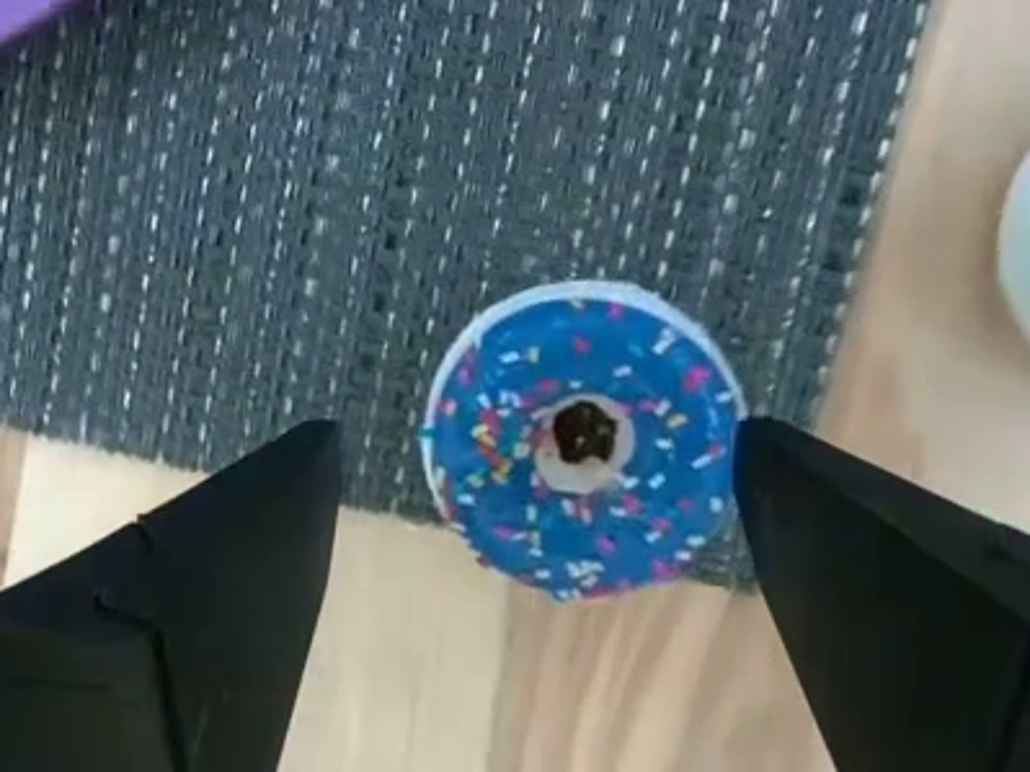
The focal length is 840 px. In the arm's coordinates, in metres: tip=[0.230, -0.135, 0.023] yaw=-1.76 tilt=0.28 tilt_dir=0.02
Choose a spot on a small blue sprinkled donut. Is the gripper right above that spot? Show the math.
Small blue sprinkled donut: pixel (584, 435)
Where the gripper would land: (544, 455)
Offset right in the picture ≈ 0.006 m
Offset up in the picture ≈ 0.003 m
Picture right, in the arm's axes = (cos(yaw), sin(yaw)) = (cos(-1.76), sin(-1.76)) = (-0.188, -0.982)
Picture up, in the arm's axes = (-sin(yaw), cos(yaw)) = (0.982, -0.188)
Move = offset right × picture right + offset up × picture up = 0.006 × (-0.188, -0.982) + 0.003 × (0.982, -0.188) = (0.002, -0.006) m
Goal = tip + move = (0.230, -0.135) + (0.002, -0.006) = (0.232, -0.141) m
Length of the move = √(0.002² + (-0.006)²) = 0.006 m
Lined up (within 0.02 m)? 0.006 < 0.02, so yes
